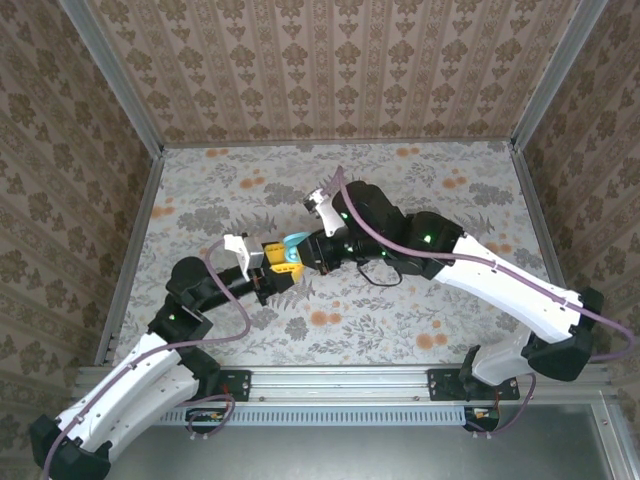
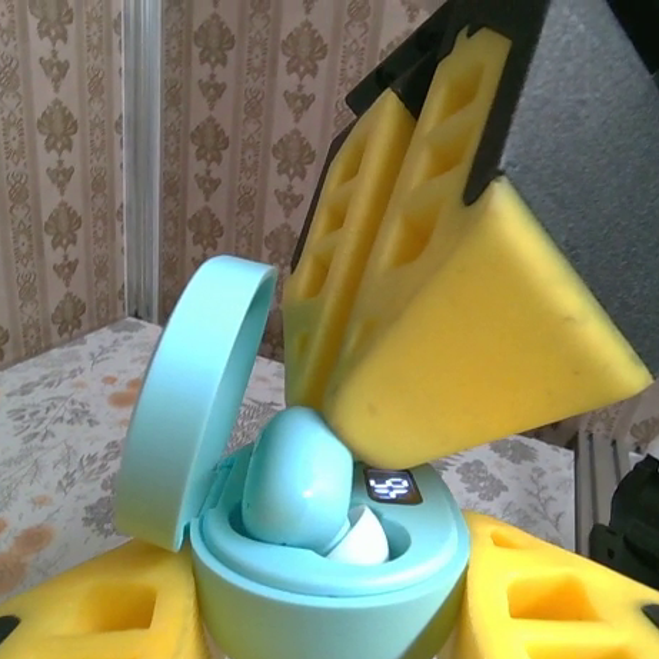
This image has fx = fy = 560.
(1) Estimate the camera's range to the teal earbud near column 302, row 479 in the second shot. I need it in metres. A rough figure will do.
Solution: 0.07m
